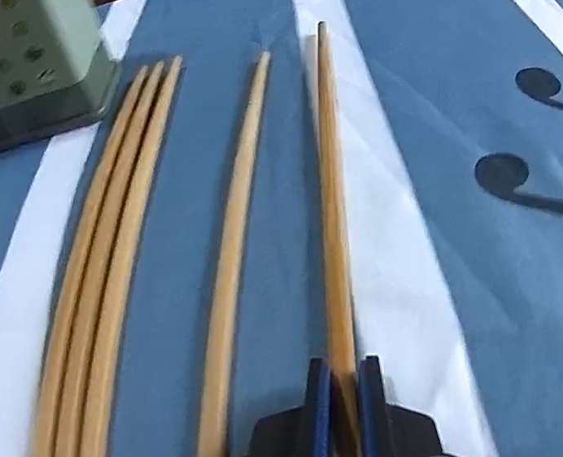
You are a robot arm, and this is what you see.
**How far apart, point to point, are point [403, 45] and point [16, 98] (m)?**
about 0.192 meters

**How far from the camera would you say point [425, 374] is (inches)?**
about 4.9 inches

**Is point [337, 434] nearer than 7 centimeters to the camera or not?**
no

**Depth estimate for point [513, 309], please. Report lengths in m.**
about 0.131 meters

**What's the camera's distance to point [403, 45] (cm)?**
about 23.0 centimeters

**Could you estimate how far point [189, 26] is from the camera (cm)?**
about 27.9 centimeters

